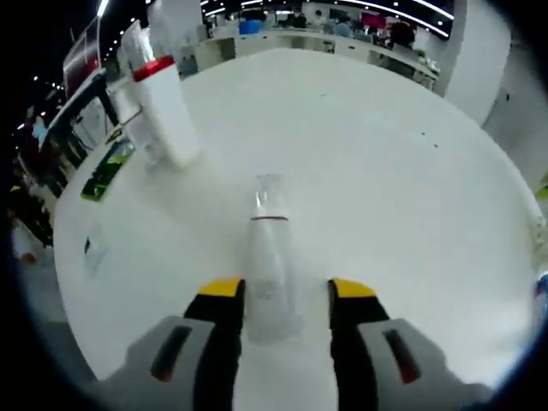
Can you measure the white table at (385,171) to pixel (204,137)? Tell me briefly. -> ~0.237 m
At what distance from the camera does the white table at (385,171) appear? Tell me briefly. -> Depth: 0.184 m.
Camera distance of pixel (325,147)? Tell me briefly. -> Roughly 0.203 m.
